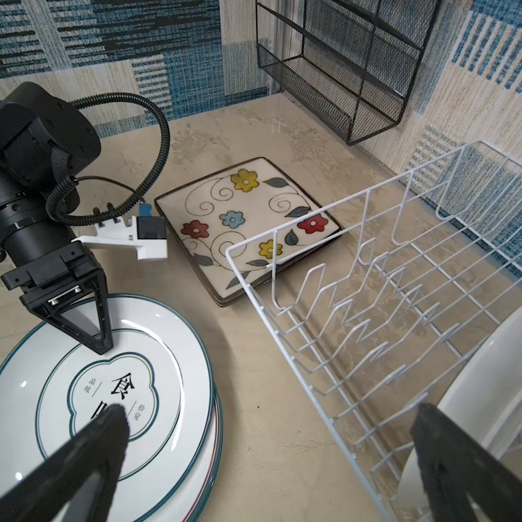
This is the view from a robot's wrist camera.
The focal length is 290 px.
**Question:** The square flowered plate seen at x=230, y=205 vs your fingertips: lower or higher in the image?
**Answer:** higher

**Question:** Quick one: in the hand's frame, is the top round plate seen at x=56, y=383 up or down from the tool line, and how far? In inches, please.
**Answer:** down: 6

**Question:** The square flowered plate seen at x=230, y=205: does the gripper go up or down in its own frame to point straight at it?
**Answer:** down

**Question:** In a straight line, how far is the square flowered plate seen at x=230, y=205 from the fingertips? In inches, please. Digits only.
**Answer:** 16

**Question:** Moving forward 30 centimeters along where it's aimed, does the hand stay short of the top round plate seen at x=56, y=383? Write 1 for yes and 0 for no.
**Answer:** 0

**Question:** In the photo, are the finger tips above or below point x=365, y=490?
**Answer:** above

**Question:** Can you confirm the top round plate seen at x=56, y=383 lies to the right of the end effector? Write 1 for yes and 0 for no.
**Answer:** 0

